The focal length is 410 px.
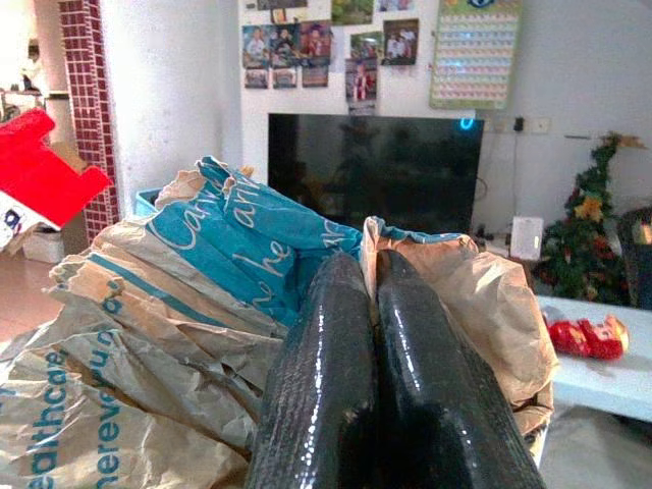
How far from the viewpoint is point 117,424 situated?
3.42 inches

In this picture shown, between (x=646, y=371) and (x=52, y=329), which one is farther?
(x=646, y=371)

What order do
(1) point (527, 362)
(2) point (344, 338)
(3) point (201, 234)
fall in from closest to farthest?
1. (2) point (344, 338)
2. (1) point (527, 362)
3. (3) point (201, 234)

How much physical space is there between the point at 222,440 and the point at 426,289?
5.6 centimetres

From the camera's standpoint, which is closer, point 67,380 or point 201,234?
point 67,380

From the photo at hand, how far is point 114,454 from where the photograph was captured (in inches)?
3.24

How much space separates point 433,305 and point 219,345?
5.5 cm

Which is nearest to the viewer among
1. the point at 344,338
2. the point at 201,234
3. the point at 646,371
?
the point at 344,338

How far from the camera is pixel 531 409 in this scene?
0.307 feet

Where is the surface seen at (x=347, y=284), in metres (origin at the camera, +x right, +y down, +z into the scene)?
(0.005, 0.008, 0.077)

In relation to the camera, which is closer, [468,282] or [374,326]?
[374,326]

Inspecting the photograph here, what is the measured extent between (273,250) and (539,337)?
0.068 metres

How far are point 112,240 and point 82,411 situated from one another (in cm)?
4.6

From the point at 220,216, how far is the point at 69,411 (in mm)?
59

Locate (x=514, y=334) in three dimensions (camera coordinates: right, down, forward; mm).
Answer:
(42, 20, 89)

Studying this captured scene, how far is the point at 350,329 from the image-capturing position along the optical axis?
0.214ft

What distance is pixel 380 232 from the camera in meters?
0.102

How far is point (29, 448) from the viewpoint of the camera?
0.083 metres

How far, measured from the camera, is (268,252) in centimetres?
11.5

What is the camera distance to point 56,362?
3.71 inches

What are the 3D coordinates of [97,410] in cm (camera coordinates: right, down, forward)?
(-4.8, 3.6, 8.8)

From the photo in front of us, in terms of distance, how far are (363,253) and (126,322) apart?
2.36 inches

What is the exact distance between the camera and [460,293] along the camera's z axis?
0.098 meters
